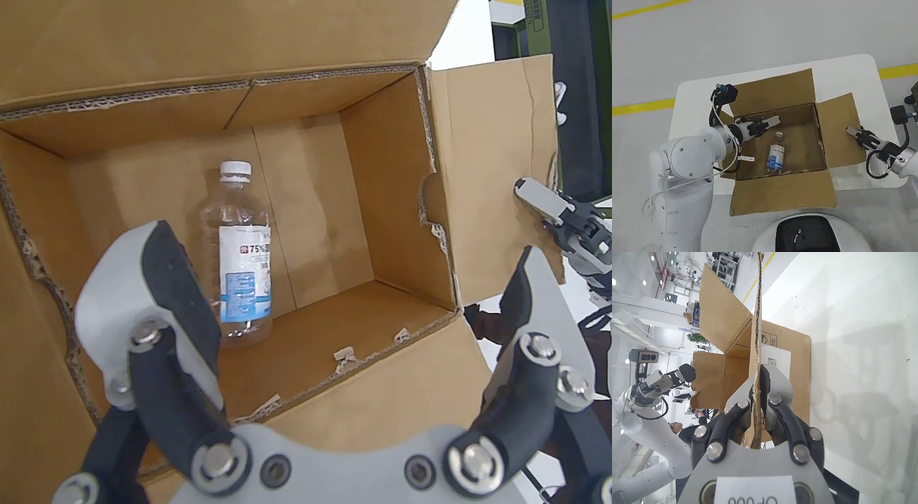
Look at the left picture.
the bottle at (237, 259) / the spot at (295, 411) distance = 14.5 cm
depth reading for the bottle at (237, 259) = 33.3 cm
camera range to the spot at (321, 376) = 28.3 cm
the spot at (525, 365) distance from lens = 7.3 cm
the spot at (295, 411) distance from lens = 26.3 cm
nearest pick (the spot at (313, 2), the spot at (510, 231)) = The spot at (313, 2)
